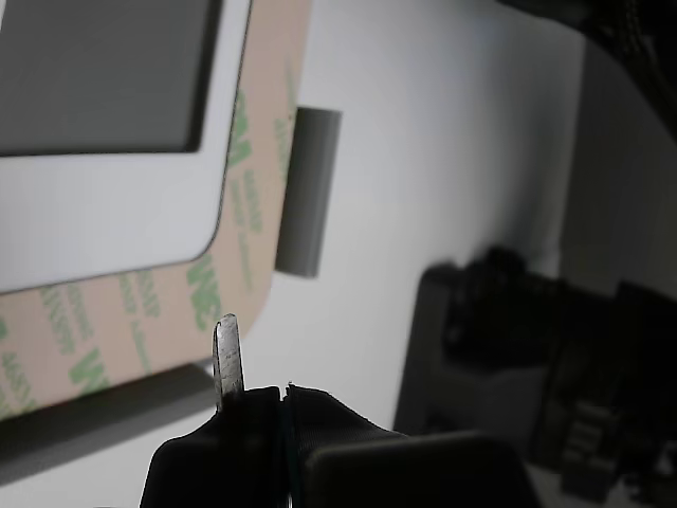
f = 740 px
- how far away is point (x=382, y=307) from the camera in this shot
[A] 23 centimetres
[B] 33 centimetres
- [B]
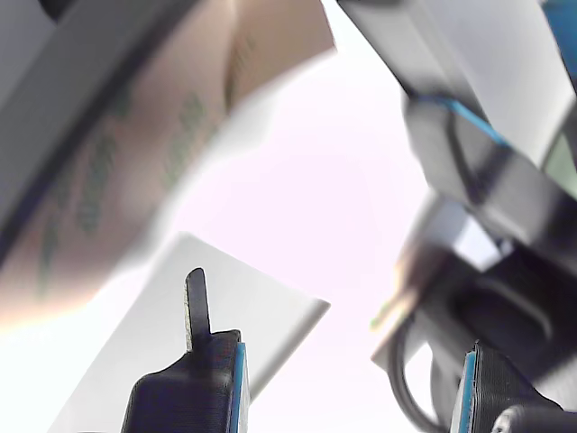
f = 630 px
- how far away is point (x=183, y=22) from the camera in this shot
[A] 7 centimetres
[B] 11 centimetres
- [B]
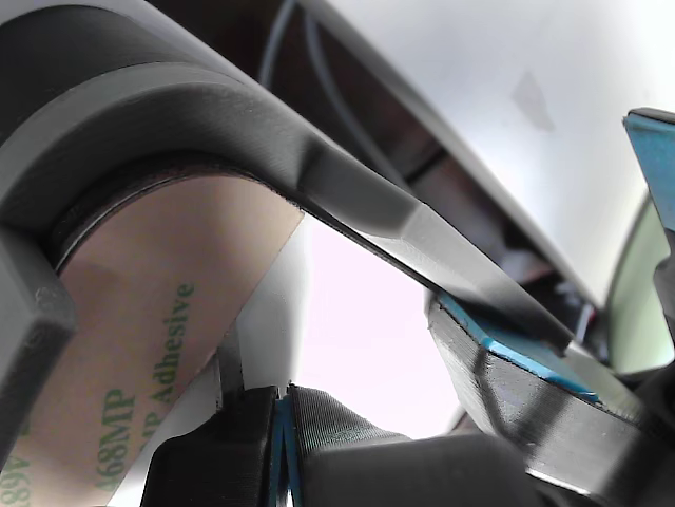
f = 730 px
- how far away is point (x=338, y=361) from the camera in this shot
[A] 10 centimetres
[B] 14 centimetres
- [B]
